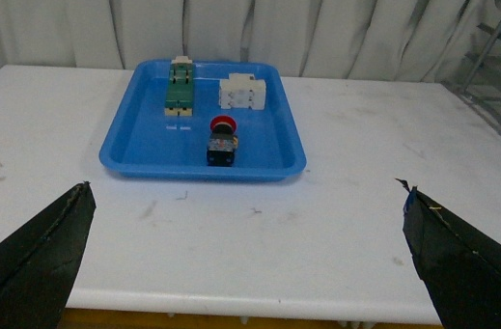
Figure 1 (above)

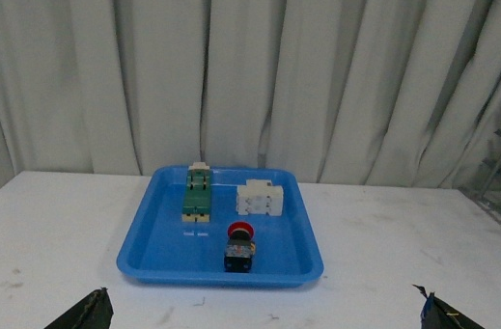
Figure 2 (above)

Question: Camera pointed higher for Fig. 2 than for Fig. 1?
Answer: Yes.

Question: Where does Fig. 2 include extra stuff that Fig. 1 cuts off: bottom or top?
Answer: Top.

